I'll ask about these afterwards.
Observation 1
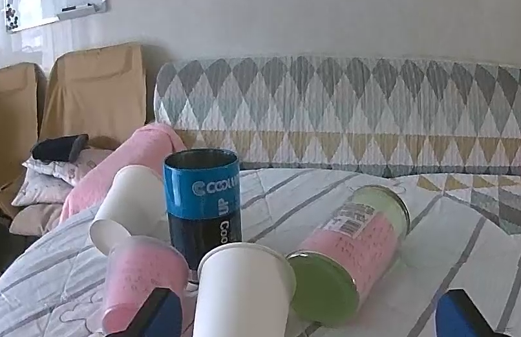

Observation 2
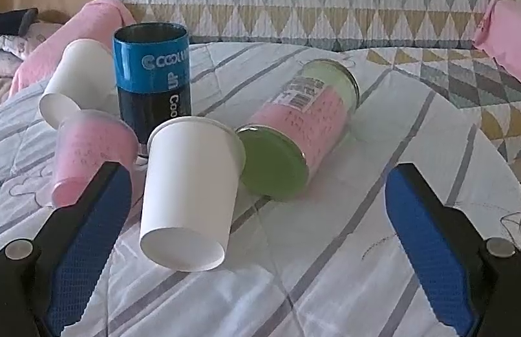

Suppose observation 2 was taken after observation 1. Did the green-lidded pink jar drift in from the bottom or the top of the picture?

the bottom

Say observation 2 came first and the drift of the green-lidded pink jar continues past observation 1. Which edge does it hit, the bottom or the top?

the bottom

